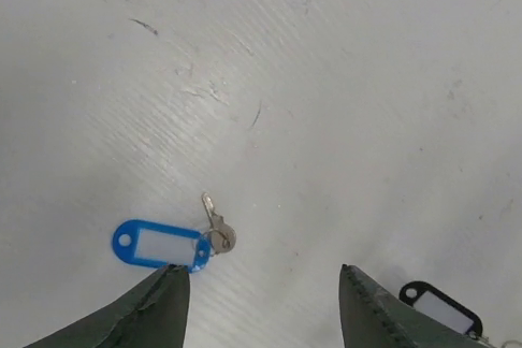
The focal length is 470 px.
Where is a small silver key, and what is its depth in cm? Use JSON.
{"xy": [221, 234], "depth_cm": 24.7}
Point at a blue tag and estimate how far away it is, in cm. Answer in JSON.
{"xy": [151, 245], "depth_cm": 23.3}
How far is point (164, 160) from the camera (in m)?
0.231
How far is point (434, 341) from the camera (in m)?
0.085
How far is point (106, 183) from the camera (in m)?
0.222
